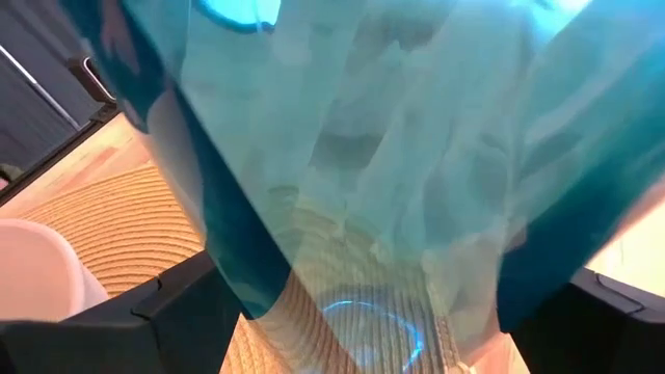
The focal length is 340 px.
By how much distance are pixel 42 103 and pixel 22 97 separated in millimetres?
47

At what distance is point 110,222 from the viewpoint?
0.753 ft

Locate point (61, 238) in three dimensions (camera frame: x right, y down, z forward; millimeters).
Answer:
(-102, 18, 122)

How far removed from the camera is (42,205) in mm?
256

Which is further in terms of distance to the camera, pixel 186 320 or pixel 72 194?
pixel 72 194

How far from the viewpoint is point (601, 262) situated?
0.510 feet

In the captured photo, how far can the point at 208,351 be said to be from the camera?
0.255ft

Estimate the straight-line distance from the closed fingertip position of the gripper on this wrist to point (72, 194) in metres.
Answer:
0.26

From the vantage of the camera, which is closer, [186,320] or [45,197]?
[186,320]

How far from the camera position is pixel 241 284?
0.258 feet

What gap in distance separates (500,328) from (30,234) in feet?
0.53

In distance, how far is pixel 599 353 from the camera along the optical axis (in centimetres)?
6.4

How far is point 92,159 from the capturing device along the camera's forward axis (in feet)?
0.94

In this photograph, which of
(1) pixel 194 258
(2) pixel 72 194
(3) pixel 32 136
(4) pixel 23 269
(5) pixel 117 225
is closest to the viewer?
(1) pixel 194 258

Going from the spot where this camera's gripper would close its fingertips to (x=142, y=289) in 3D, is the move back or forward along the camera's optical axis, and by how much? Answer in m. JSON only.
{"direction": "back", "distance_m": 0.041}

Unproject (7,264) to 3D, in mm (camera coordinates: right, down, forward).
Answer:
(-130, 30, 131)

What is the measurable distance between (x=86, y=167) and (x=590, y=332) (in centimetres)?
34.1

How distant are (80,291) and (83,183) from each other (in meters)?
0.20

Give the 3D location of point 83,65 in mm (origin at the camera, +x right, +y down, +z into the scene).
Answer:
(-239, -114, 311)

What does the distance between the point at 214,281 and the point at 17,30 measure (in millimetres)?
1432

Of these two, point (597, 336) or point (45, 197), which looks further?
point (45, 197)

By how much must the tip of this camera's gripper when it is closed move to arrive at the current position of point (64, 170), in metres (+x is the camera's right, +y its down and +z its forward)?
(-0.243, -0.033, 0.173)

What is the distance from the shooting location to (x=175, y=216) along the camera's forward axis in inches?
8.75

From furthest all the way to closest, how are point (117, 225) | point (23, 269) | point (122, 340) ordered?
point (117, 225) → point (23, 269) → point (122, 340)

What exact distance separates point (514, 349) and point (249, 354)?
0.376 ft

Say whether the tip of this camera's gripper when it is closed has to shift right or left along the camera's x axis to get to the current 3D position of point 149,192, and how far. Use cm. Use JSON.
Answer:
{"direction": "left", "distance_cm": 14.9}

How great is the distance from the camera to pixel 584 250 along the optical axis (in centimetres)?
6.8
